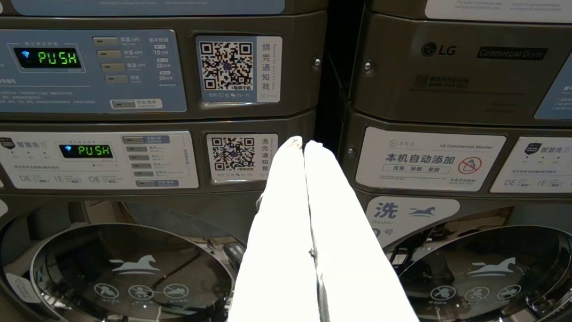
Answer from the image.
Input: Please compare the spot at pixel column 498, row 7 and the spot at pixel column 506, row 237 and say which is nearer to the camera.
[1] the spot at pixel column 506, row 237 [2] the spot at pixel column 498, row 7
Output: [2]
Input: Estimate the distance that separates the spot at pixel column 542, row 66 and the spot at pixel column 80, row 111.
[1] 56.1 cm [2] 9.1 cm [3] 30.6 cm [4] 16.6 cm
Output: [1]
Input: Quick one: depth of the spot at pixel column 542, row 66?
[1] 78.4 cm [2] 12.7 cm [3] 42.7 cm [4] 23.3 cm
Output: [3]
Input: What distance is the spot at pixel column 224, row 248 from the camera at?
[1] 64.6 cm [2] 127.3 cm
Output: [1]
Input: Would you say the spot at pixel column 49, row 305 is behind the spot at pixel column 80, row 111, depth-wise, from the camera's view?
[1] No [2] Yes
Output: [2]
